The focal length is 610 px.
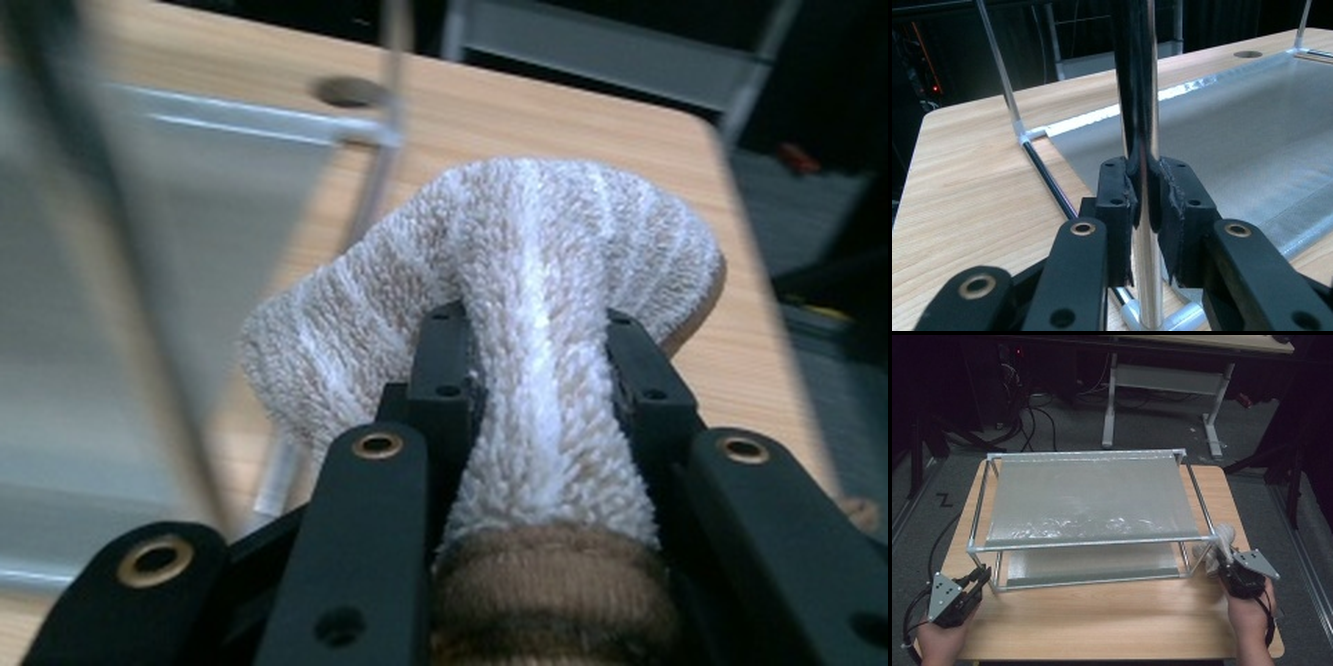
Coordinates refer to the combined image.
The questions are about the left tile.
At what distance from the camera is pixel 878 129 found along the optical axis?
5.539 ft

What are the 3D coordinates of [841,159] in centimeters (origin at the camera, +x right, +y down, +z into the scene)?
(121.8, -53.1, 177.0)

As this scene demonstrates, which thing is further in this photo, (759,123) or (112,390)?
(759,123)

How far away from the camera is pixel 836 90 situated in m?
1.639

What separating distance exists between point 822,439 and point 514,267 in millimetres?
1160

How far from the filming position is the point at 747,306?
0.924ft

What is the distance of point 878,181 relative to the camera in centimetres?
104.3

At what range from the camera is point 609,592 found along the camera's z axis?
66 millimetres

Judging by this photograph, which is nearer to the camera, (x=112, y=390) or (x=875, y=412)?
(x=112, y=390)

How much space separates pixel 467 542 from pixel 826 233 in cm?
179.1

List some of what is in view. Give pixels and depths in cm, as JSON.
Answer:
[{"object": "sock", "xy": [543, 237], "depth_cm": 11.7}]

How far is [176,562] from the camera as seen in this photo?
0.202 ft

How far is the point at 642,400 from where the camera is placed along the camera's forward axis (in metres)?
0.079

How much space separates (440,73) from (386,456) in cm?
41.9

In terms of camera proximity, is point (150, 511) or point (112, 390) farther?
point (112, 390)

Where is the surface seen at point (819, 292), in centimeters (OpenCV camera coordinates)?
(76.1, -8.1, 117.5)

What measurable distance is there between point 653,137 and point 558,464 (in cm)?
38.2

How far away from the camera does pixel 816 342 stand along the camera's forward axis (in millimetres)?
1215
